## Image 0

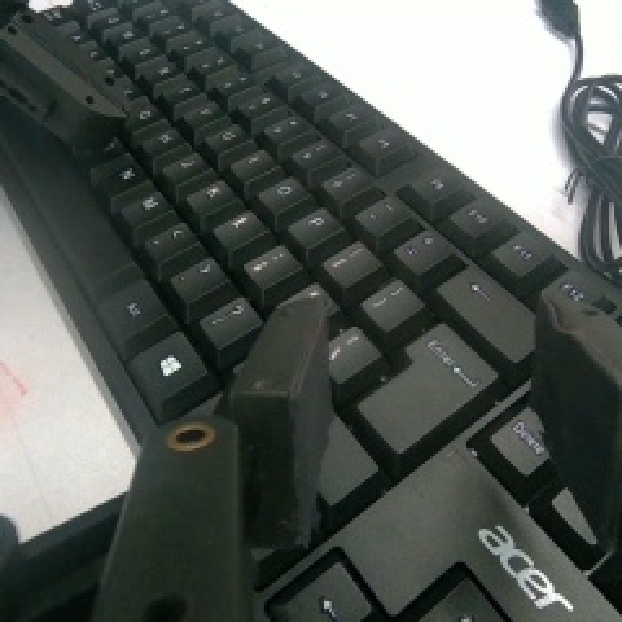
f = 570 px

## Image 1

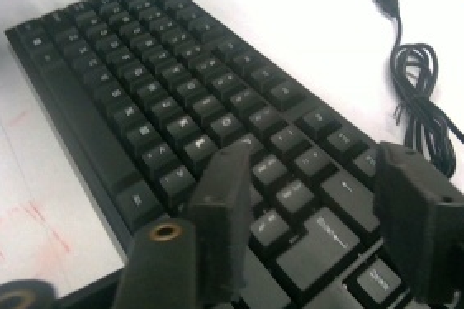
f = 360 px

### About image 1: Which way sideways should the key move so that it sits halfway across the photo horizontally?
left

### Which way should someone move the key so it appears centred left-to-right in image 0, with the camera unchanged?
left

